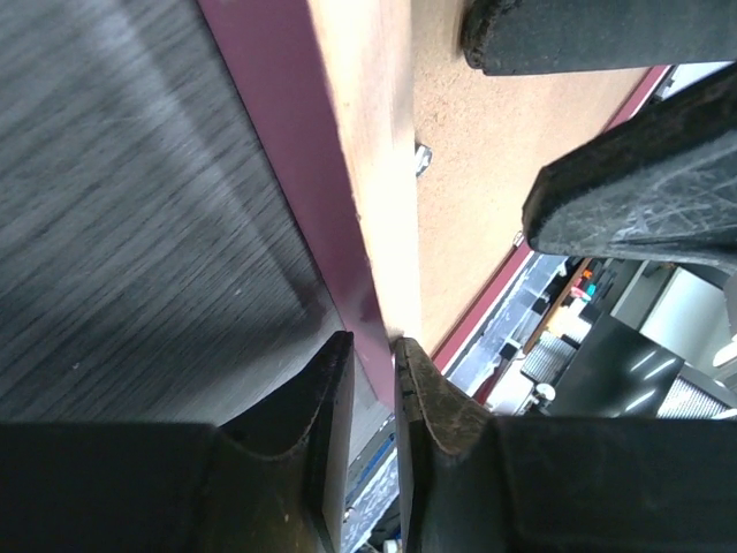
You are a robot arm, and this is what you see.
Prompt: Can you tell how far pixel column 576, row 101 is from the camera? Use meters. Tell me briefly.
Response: Relative to the camera, pixel column 576, row 101 sits at a depth of 0.218 meters.

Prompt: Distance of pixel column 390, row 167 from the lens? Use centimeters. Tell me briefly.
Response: Seen from the camera, pixel column 390, row 167 lies at a depth of 7.6 centimeters.

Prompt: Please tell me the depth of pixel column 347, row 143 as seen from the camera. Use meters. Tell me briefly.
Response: In this image, the depth of pixel column 347, row 143 is roughly 0.063 meters.

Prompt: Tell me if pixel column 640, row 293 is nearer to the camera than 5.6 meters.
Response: Yes.

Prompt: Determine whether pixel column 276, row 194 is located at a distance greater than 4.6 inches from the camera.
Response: No.

